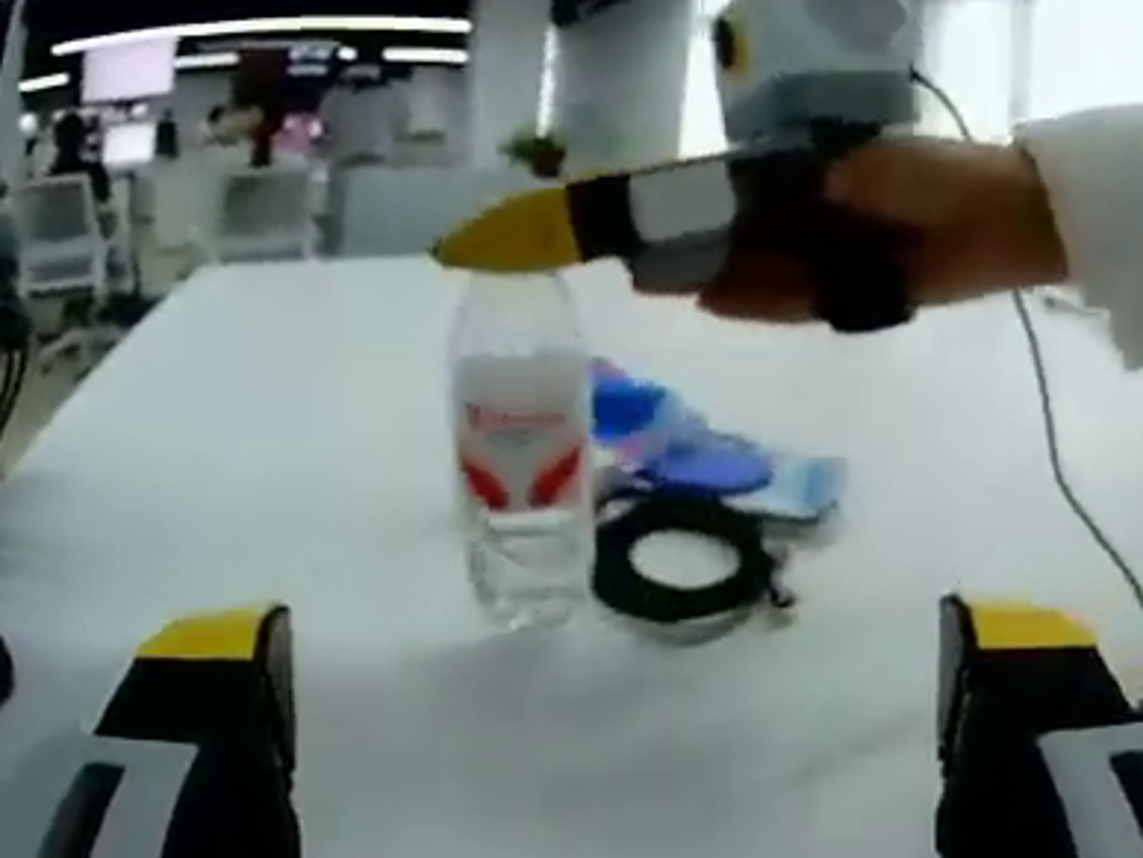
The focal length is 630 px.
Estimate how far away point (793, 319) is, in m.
0.252
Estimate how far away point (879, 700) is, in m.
0.245
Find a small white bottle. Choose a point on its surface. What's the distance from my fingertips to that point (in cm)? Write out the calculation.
Where the fingertips would meet: at (587, 584), depth ≈ 12.4 cm
Small white bottle: at (519, 361), depth ≈ 20.4 cm
Ahead = object depth - fingertip depth = 20.4 - 12.4 = 8.0 cm
Right of the fingertips ≈ -2.4 cm
Down from the fingertips ≈ -4.5 cm
Distance = √(ahead² + right² + down²) = √(8.0² + (-2.4)² + (-4.5)²) = 9.5 cm
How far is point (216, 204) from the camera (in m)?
2.112
